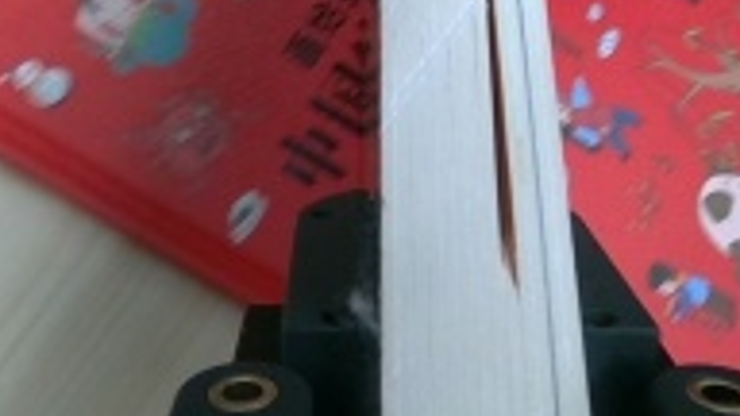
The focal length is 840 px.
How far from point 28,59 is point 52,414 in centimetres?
8.5

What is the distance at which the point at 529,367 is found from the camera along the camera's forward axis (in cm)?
7.4

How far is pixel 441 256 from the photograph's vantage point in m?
0.08

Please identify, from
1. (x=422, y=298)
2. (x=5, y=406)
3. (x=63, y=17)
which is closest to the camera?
(x=422, y=298)

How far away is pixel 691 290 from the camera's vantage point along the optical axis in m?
0.22

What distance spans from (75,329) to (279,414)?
14.0 cm

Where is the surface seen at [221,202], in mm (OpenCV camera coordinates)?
(-36, -1, 202)

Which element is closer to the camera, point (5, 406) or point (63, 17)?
point (5, 406)

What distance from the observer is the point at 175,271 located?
20.4 centimetres

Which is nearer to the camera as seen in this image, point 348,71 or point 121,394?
point 121,394

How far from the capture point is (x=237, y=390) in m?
0.08

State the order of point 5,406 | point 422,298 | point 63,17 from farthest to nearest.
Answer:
1. point 63,17
2. point 5,406
3. point 422,298

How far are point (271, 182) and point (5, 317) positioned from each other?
70 mm

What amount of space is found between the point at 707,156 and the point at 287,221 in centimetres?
11.8

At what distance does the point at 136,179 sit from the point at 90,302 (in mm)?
31

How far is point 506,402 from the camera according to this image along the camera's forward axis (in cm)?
7.3

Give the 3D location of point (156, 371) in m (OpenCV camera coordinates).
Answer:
(-0.050, 0.039, 0.196)

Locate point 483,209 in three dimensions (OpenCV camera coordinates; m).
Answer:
(0.011, 0.000, 0.082)

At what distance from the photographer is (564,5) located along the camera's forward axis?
0.779ft

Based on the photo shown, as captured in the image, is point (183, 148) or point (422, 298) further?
point (183, 148)

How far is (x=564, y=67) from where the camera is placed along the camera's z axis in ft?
0.76

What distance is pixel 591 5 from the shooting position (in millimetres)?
240

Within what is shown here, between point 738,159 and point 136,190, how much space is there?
16.2 centimetres
